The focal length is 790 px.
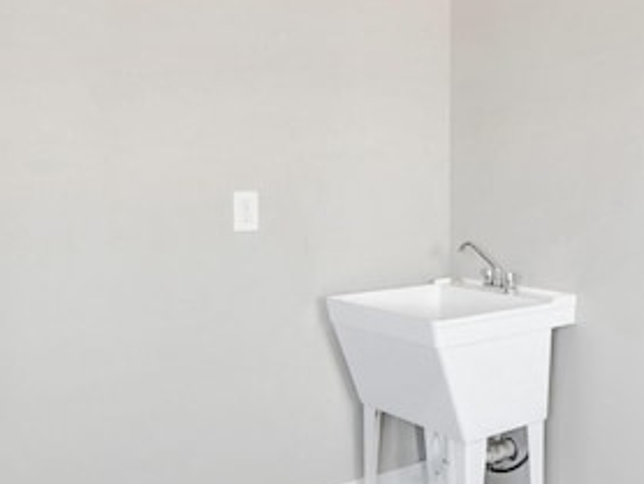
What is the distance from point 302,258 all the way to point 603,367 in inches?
38.3

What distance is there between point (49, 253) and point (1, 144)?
29cm

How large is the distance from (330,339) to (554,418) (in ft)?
2.46

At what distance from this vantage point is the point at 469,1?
265cm

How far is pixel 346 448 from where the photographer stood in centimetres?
263

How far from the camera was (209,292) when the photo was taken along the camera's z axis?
2363 millimetres

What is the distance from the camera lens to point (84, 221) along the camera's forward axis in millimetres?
2180

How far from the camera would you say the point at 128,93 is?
2207mm

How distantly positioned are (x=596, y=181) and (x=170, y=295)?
125cm

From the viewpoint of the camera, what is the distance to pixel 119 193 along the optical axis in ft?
7.27

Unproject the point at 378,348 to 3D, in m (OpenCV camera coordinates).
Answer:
(0.17, 0.30, 2.29)

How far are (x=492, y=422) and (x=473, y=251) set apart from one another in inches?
28.3

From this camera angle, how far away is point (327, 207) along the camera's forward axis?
8.33 feet

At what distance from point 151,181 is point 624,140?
1.31 meters

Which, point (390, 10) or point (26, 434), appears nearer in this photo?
point (26, 434)

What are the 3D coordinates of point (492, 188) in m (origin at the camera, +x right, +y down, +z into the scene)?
(0.58, -0.18, 2.59)

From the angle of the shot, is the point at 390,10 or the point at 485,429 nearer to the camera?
the point at 485,429

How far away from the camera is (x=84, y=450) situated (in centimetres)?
223

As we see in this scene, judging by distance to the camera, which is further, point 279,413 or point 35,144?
point 279,413

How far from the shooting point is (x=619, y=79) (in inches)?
82.4

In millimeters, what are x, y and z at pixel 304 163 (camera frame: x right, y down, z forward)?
(-44, -249, 2488)
